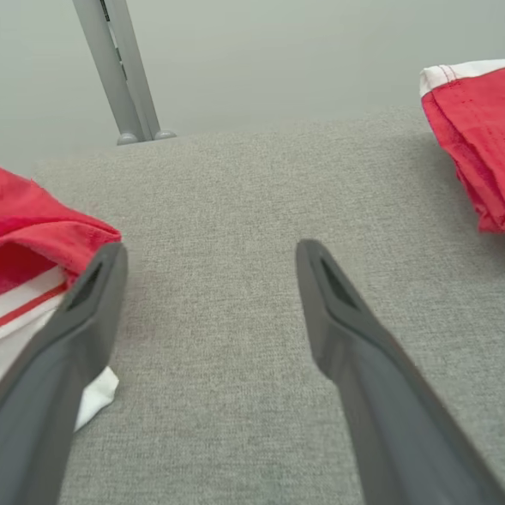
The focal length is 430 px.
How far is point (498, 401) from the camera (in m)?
0.164
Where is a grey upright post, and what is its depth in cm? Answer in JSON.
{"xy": [101, 25], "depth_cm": 63.5}
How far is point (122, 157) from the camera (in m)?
0.393
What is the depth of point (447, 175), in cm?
27.7
